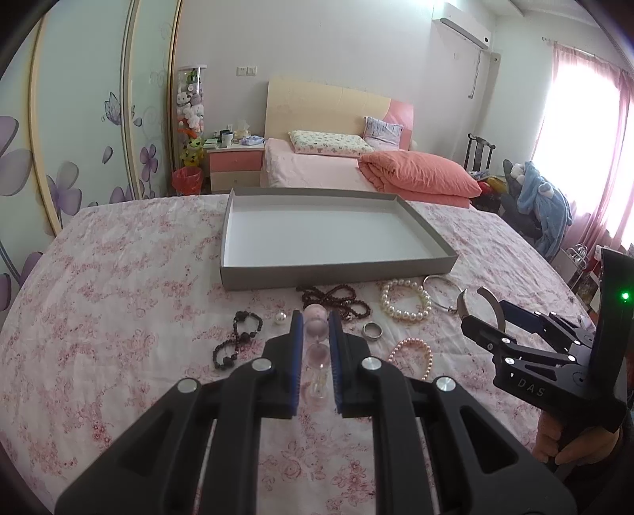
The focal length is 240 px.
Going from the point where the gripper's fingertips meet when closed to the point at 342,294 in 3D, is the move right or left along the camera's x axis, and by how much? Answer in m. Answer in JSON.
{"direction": "right", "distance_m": 0.031}

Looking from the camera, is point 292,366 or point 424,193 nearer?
point 292,366

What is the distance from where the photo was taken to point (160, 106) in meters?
1.351

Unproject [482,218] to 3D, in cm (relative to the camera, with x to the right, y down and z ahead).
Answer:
(47.5, -11.4, 57.1)

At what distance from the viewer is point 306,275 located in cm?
26.8

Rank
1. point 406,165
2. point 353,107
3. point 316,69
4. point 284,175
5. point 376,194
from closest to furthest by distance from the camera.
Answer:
point 376,194, point 406,165, point 284,175, point 316,69, point 353,107

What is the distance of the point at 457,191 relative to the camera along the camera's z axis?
1264 mm

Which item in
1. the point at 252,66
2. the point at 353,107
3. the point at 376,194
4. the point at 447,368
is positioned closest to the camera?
the point at 447,368

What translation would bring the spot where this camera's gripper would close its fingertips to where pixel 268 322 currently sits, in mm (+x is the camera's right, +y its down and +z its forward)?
(-47, 29, 105)

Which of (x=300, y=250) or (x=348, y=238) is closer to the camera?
(x=300, y=250)

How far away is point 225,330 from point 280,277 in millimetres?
82

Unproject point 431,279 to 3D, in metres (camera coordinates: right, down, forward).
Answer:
(0.166, 0.031, 0.322)

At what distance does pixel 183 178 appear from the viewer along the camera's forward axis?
162.8 centimetres

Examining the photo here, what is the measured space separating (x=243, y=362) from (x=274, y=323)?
0.053 m

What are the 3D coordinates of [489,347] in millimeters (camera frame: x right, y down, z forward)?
(126, 65, 136)

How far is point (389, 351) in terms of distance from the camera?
225 mm

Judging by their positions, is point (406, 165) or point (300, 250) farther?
point (406, 165)

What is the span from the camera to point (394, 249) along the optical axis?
0.366 m

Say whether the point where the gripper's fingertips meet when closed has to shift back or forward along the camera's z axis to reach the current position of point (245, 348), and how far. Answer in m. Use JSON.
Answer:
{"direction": "forward", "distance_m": 0.078}

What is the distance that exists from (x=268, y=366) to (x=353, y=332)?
181 mm

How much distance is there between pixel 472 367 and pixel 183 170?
212.7 cm

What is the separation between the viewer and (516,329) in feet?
0.838

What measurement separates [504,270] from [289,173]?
1.267 meters

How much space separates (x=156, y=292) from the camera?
0.777 feet

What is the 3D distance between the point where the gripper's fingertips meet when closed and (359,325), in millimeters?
131

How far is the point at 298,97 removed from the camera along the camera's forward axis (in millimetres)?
1792

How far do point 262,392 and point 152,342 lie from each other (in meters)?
0.191
